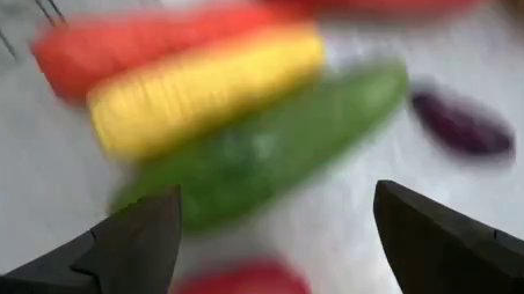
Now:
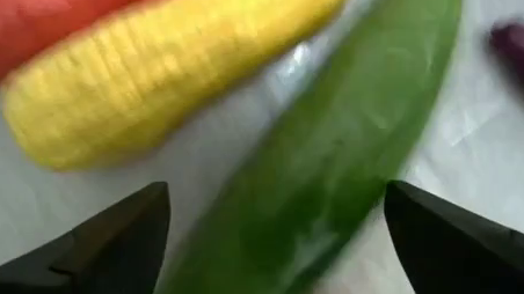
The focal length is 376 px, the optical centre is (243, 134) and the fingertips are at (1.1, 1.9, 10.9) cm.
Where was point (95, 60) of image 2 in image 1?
[157, 88]
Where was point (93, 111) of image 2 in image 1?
[149, 117]
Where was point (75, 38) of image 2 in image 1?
[146, 74]
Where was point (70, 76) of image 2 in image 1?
[139, 95]
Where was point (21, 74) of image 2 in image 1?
[108, 91]
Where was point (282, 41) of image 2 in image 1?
[276, 87]
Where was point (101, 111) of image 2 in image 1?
[155, 118]
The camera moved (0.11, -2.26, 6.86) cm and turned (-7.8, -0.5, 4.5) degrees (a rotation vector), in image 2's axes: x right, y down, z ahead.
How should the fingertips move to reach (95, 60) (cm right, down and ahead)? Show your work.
Match in image 1: (157, 88)
Lens distortion: small
Without the rotation = (157, 88) rotated by (7.8, 0.5, -4.5) degrees = (153, 42)
Disparity in x = 153 - 95 = 58 px
Pixels from centre = 153 - 243 = -90 px
Depth = (focal length · move right - pixels from centre · move ahead) / disparity = (376 · 0.11 - (-90) · 6.86) / 58 = (41.36 - (-617.4)) / 58 = 658.76 / 58 = 11.4 cm
Right of the camera = (x - centre x) · depth / focal length = (95 - 243) · 11.4 / 376 = -4.5 cm
Down from the camera = (y - centre y) · depth / focal length = (60 - 134) · 11.4 / 376 = -2.2 cm
Offset = (right, down, depth) - fingertips = (-4.5, -2.2, 11.4) - (1.1, 1.9, 10.9) = (-5.6, -4.1, 0.5) cm
Is that point where the fingertips would close? no
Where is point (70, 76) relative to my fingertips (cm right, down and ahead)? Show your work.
Match in image 1: (139, 95)
Lens distortion: small
Without the rotation = (139, 95) rotated by (7.8, 0.5, -4.5) degrees = (135, 51)
Disparity in x = 135 - 70 = 65 px
Pixels from centre = 135 - 243 = -108 px
Depth = (focal length · move right - pixels from centre · move ahead) / disparity = (376 · 0.11 - (-108) · 6.86) / 65 = (41.36 - (-740.88)) / 65 = 782.24 / 65 = 12.0 cm
Right of the camera = (x - centre x) · depth / focal length = (70 - 243) · 12.0 / 376 = -5.5 cm
Down from the camera = (y - centre y) · depth / focal length = (76 - 134) · 12.0 / 376 = -1.9 cm
Offset = (right, down, depth) - fingertips = (-5.5, -1.9, 12.0) - (1.1, 1.9, 10.9) = (-6.6, -3.8, 1.1) cm
Is that point where the fingertips would close? no
